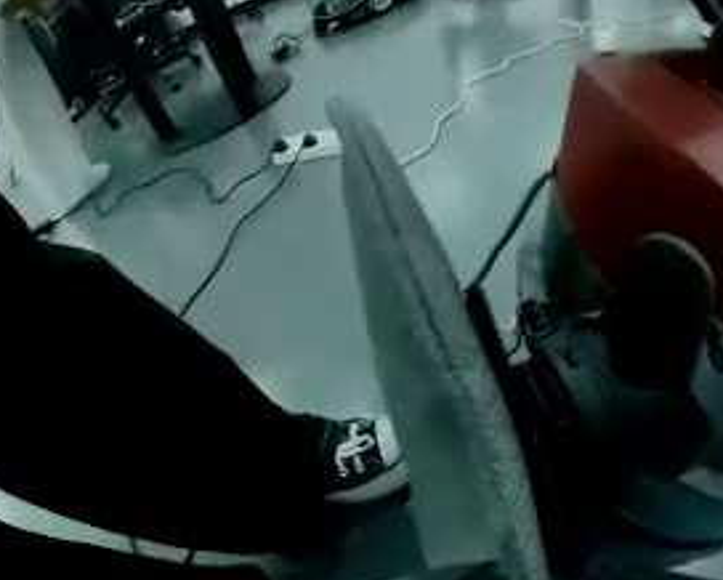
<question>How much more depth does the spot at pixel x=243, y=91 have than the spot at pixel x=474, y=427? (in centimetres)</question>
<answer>The spot at pixel x=243, y=91 is farther by 138.3 centimetres.</answer>
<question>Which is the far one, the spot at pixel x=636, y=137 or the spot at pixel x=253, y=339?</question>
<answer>the spot at pixel x=253, y=339</answer>
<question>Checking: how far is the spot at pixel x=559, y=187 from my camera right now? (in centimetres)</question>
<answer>The camera is 17.8 centimetres from the spot at pixel x=559, y=187.</answer>
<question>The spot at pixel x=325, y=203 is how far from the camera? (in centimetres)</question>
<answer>I'd estimate 96.3 centimetres.</answer>
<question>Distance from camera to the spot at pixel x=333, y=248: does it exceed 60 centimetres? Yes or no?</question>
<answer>Yes.</answer>
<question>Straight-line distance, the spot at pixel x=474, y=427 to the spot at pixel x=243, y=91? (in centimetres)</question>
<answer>It's about 163.2 centimetres.</answer>
